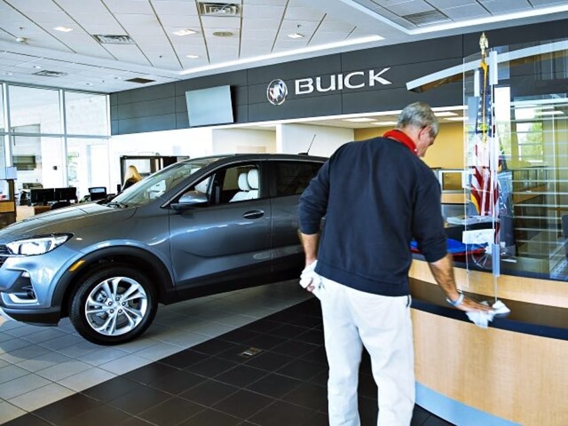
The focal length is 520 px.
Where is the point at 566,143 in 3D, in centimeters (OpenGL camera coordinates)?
(196, 48, -359)

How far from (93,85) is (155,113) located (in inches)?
69.9

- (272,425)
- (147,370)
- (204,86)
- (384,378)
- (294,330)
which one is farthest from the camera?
(204,86)

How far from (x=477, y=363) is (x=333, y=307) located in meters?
0.81

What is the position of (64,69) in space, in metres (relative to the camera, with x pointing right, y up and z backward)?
(-4.89, 3.20, -11.55)

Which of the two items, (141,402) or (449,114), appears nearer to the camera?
(141,402)

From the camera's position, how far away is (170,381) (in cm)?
331

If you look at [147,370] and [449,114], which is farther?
[449,114]

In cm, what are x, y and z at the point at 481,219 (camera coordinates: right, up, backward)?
(101, -3, -264)

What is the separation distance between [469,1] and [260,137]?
6929mm

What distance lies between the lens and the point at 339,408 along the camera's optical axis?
2.11 m

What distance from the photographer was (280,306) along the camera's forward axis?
5055 mm

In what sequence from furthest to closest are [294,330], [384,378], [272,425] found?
[294,330], [272,425], [384,378]

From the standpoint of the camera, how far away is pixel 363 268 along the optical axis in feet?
6.21

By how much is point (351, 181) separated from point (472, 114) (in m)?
1.20

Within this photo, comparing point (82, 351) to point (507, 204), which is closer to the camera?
point (507, 204)

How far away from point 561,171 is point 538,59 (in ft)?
2.59

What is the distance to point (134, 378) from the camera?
11.0 ft

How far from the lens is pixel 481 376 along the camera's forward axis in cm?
232

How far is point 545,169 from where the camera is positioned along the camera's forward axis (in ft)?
12.0

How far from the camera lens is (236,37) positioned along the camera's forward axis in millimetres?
9156

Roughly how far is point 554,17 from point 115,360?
7.60 meters

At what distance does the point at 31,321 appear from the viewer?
372 cm
